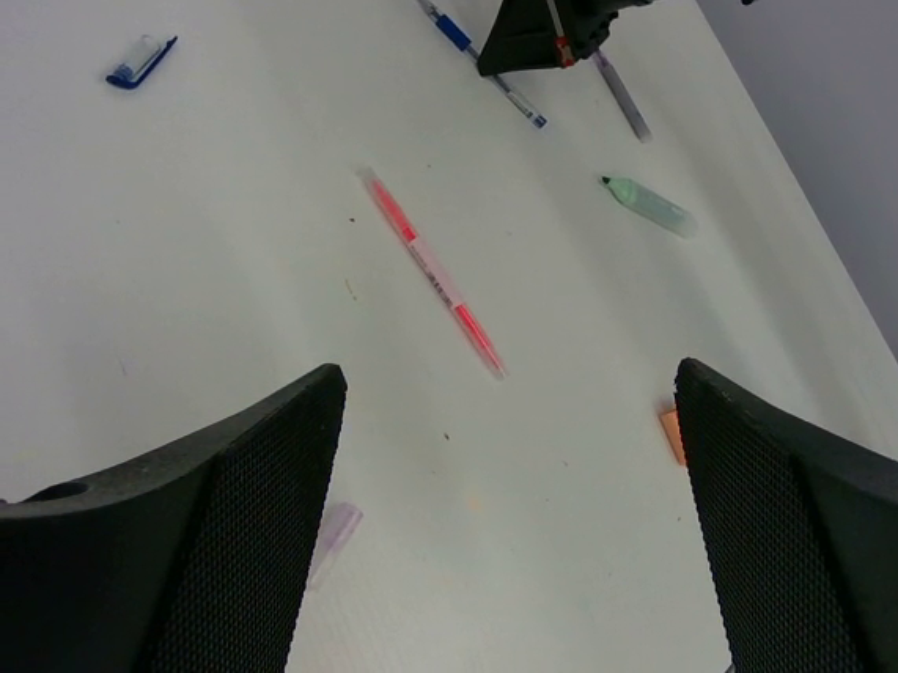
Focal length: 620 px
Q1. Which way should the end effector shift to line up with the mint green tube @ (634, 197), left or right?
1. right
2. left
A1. 1

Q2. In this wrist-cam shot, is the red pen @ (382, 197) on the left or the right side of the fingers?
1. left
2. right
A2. 1

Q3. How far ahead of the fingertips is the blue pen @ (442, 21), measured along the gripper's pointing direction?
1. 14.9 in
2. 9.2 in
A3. 1

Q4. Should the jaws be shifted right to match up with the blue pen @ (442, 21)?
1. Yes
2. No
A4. 2

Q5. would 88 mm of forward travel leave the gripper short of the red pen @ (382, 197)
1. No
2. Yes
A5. 2

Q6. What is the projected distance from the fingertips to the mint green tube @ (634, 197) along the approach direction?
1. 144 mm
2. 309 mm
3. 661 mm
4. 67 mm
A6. 2

